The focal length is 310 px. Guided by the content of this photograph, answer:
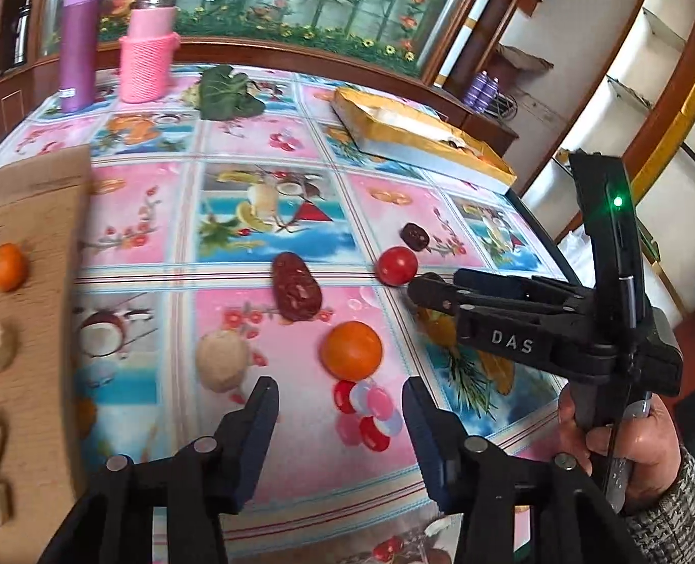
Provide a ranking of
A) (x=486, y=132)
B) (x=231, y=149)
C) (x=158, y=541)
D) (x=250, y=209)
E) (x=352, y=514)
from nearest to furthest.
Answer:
(x=158, y=541) < (x=352, y=514) < (x=250, y=209) < (x=231, y=149) < (x=486, y=132)

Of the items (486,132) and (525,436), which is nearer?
(525,436)

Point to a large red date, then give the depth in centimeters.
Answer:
[296,285], 17.6 centimeters

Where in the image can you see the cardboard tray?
[11,315]

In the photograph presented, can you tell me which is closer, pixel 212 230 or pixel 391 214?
pixel 212 230

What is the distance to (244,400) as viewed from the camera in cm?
14.3

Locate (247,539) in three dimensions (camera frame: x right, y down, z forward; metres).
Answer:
(-0.044, 0.113, 0.098)

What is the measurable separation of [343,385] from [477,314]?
8.2cm

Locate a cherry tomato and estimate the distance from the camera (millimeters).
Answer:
(396, 266), 218 millimeters

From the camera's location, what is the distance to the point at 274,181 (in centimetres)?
27.1

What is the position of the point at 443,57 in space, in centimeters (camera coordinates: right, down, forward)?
(45.9, -108.2, 116.3)

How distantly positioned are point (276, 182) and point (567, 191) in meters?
1.412

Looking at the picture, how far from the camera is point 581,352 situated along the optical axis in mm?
102

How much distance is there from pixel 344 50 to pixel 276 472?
1.465 meters

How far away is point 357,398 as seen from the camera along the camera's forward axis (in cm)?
16.5

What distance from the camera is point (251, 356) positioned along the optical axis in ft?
0.526

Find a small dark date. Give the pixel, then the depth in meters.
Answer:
(416, 236), 0.269 meters

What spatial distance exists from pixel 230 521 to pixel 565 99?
6.188ft

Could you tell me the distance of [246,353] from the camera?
0.526 feet

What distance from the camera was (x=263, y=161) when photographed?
11.30 inches

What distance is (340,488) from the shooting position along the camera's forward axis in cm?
12.9
